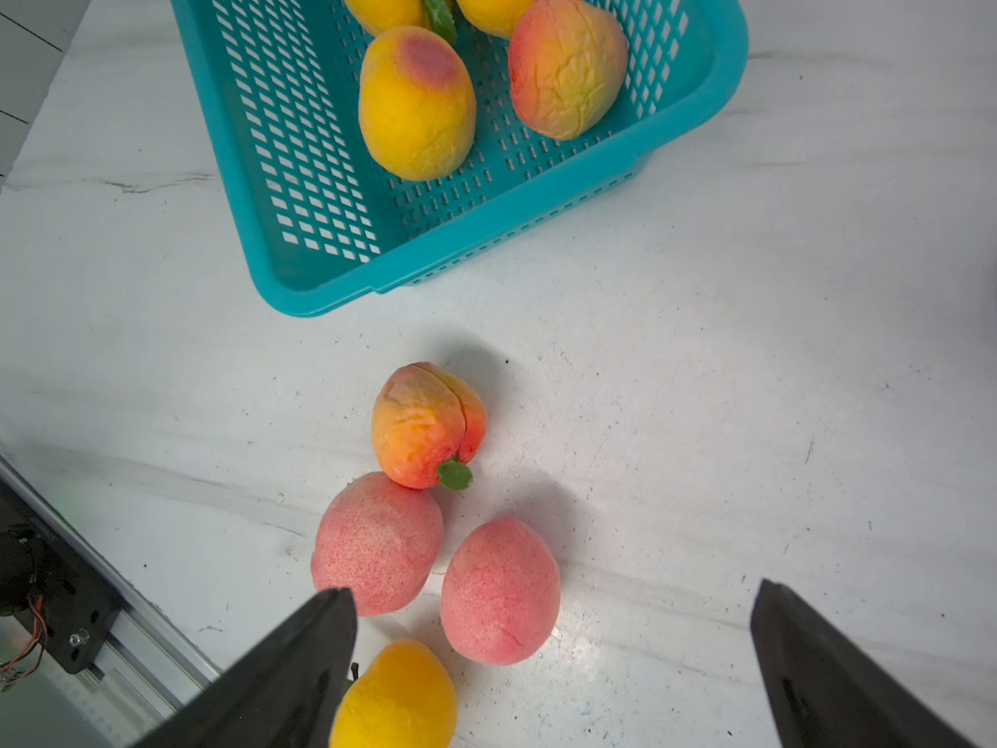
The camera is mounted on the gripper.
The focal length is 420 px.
Input: How would you describe where the teal basket at (343, 229) is, relative to the fingers, on all three gripper axes in metres? Answer in JSON. Positive means left and down and forward.
Output: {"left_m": 0.139, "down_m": -0.044, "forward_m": 0.224}
Input: does the tool need to go right to center on the pink-orange peach at (500, 593)
Answer in JSON.
Output: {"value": false}
Input: Q: lateral offset of the bright yellow peach at (567, 58) from the end effector's fingertips. (Unit: metres) Answer in JSON. Use signs: + is left.
Output: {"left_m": -0.008}
Input: Robot self-check: advance 0.05 m in gripper direction; still short of the pink-orange peach at (500, 593)? Answer in JSON.
Output: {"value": true}
